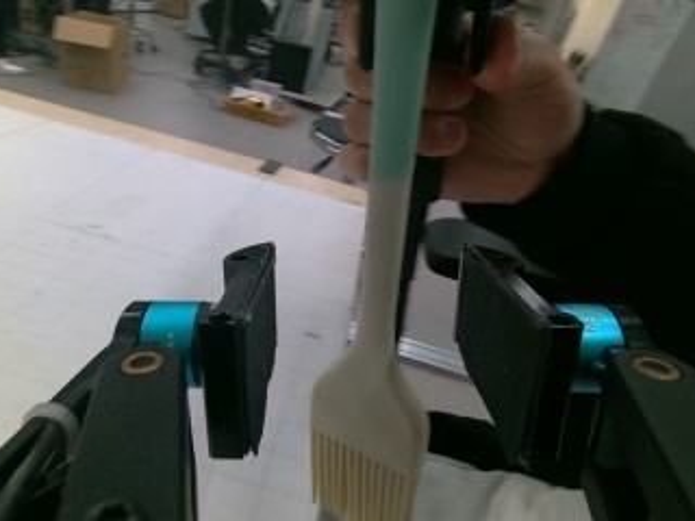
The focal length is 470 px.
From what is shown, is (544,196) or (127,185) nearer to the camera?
(544,196)

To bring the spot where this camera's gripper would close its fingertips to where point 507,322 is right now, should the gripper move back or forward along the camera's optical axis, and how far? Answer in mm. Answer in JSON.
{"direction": "back", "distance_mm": 31}

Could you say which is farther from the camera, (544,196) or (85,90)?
(85,90)

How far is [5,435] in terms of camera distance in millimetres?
199

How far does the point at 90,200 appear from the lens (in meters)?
0.385

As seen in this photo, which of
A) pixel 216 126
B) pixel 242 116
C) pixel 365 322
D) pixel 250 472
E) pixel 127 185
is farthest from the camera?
pixel 242 116

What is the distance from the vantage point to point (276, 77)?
11.112 feet

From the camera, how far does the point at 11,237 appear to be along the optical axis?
12.43 inches

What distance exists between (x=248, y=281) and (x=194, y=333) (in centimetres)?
1.5

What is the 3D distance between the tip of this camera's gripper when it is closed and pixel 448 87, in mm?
93

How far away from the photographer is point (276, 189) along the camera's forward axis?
49.8 centimetres

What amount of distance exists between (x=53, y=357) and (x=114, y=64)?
2.879 metres

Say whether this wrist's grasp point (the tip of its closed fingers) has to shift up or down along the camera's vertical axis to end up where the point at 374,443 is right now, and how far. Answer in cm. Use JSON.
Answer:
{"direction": "down", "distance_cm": 3.8}

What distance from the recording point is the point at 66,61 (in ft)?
8.258

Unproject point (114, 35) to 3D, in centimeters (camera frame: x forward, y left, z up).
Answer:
(255.3, 130.7, 126.0)

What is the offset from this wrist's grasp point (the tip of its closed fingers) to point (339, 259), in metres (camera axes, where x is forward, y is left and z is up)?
(0.292, 0.010, 0.008)

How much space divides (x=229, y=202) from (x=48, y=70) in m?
2.991

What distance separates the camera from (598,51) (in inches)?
145.62

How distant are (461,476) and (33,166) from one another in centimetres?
42.9

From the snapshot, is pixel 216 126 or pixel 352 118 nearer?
pixel 352 118

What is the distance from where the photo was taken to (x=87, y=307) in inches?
10.97

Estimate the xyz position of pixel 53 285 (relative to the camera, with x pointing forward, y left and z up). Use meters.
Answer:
(0.286, 0.186, -0.016)

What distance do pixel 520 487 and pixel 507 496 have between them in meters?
0.011

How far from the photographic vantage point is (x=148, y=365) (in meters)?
0.064

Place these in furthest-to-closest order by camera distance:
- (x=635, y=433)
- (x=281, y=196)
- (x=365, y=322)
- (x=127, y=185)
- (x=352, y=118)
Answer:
1. (x=281, y=196)
2. (x=127, y=185)
3. (x=352, y=118)
4. (x=365, y=322)
5. (x=635, y=433)

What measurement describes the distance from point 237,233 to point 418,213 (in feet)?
0.761

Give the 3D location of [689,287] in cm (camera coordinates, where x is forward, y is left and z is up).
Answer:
(23.5, -16.4, -1.3)
